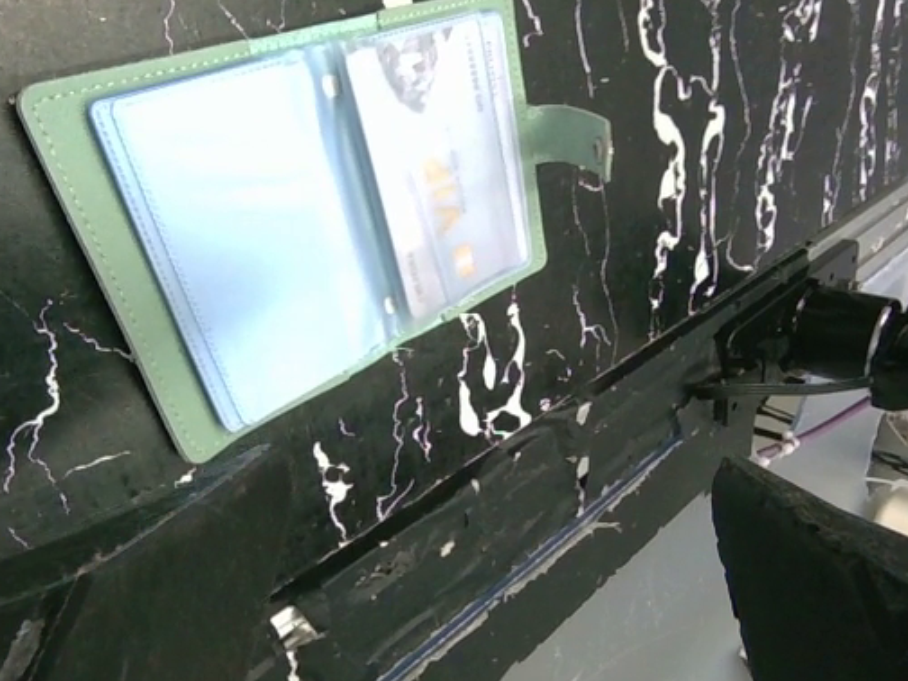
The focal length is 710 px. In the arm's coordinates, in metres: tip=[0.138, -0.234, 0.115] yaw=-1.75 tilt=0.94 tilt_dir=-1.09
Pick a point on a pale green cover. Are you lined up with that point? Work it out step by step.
Pale green cover: pixel (559, 134)
Where the gripper would land if it went straight down: (275, 359)
Offset right in the image ~ 0.123 m
Offset up in the image ~ 0.060 m
Image right, in the arm's axes = (cos(yaw), sin(yaw)) = (cos(-1.75), sin(-1.75)) = (-0.178, -0.984)
Image up, in the arm's axes = (-sin(yaw), cos(yaw)) = (0.984, -0.178)
Move = offset right * image right + offset up * image up = 0.123 * (-0.178, -0.984) + 0.060 * (0.984, -0.178) = (0.037, -0.132) m
Goal = tip + move = (0.138, -0.234) + (0.037, -0.132) = (0.175, -0.366) m
Length of the move = sqrt(0.037**2 + (-0.132)**2) = 0.137 m
Lined up (within 0.02 m)? 0.137 >= 0.02, so no
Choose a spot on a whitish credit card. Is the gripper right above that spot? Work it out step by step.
Whitish credit card: pixel (426, 83)
Where the gripper would land if it went straight down: (275, 359)
Offset right in the image ~ 0.060 m
Offset up in the image ~ 0.077 m
Image right, in the arm's axes = (cos(yaw), sin(yaw)) = (cos(-1.75), sin(-1.75)) = (-0.178, -0.984)
Image up, in the arm's axes = (-sin(yaw), cos(yaw)) = (0.984, -0.178)
Move = offset right * image right + offset up * image up = 0.060 * (-0.178, -0.984) + 0.077 * (0.984, -0.178) = (0.065, -0.073) m
Goal = tip + move = (0.138, -0.234) + (0.065, -0.073) = (0.203, -0.307) m
Length of the move = sqrt(0.065**2 + (-0.073)**2) = 0.098 m
Lined up (within 0.02 m)? 0.098 >= 0.02, so no
